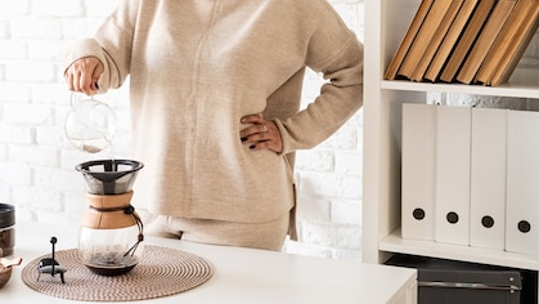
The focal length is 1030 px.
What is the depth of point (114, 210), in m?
2.041
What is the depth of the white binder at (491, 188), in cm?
251.2
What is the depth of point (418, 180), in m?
2.600
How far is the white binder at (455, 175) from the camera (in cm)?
255.5
